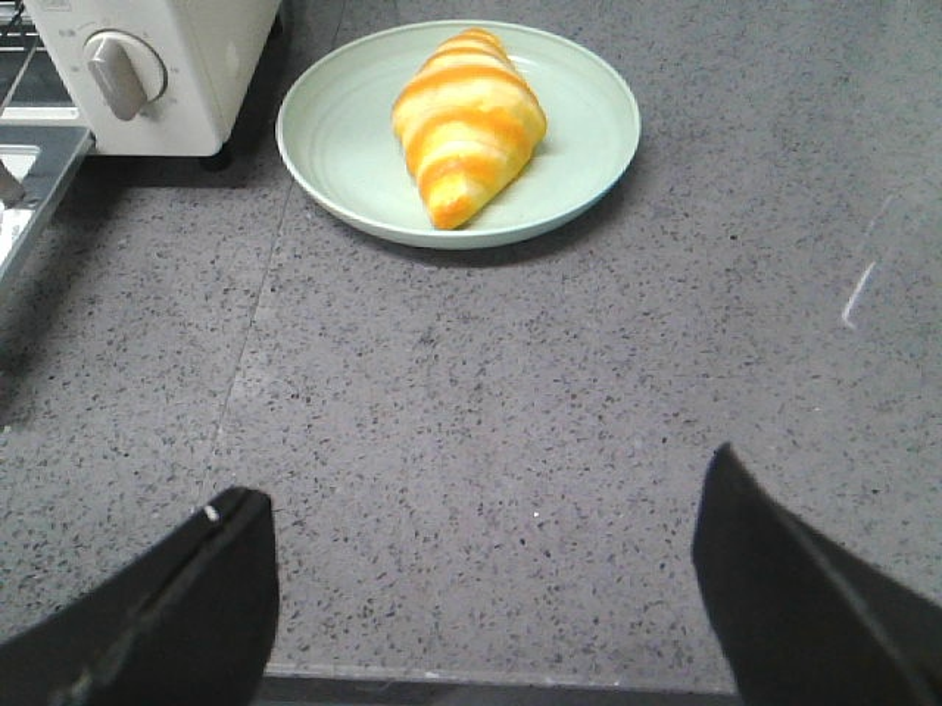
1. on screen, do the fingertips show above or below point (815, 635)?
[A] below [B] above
B
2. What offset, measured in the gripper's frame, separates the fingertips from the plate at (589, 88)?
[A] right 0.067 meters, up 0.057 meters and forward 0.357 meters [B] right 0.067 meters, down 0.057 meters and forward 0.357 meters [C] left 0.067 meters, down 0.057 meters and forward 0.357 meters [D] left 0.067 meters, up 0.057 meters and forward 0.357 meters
A
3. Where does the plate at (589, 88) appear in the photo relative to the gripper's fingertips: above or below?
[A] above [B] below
A
